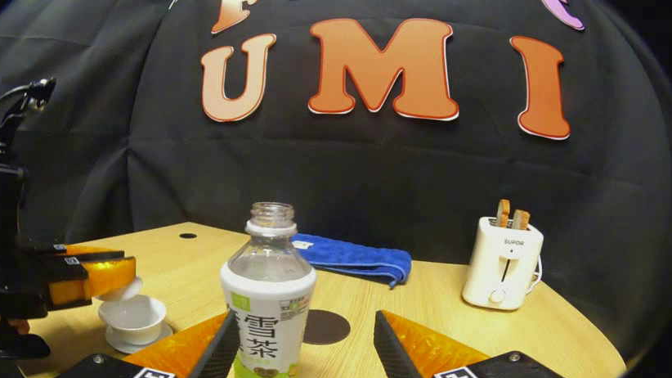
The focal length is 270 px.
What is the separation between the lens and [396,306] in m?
0.396

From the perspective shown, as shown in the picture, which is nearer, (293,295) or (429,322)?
(293,295)

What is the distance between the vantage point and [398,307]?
1.293 feet

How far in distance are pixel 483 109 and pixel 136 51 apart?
1291 mm

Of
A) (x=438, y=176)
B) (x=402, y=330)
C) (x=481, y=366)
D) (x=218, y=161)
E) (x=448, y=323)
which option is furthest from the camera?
(x=218, y=161)

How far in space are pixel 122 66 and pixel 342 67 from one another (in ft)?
3.037

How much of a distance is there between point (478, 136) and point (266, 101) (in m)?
0.531

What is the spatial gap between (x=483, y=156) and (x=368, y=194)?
286 millimetres

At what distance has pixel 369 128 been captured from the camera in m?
0.582

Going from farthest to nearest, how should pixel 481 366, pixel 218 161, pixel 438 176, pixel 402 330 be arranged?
pixel 218 161 → pixel 438 176 → pixel 402 330 → pixel 481 366

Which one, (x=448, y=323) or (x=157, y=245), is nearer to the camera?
(x=448, y=323)

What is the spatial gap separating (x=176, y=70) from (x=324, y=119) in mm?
650

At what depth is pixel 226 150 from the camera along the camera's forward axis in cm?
70.6

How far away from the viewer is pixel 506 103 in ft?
1.530

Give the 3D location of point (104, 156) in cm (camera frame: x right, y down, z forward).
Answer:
(-86.6, -15.9, 69.8)

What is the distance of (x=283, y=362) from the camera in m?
0.141

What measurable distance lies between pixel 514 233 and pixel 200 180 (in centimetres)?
82.7

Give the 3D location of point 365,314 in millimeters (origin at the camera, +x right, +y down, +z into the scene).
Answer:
(51, 222, 369)

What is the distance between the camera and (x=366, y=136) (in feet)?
1.923

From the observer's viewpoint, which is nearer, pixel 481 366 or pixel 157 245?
pixel 481 366

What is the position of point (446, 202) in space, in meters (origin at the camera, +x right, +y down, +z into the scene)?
(0.251, 0.031, 0.555)

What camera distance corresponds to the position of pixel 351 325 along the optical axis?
334 mm

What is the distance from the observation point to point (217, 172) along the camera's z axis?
0.725m
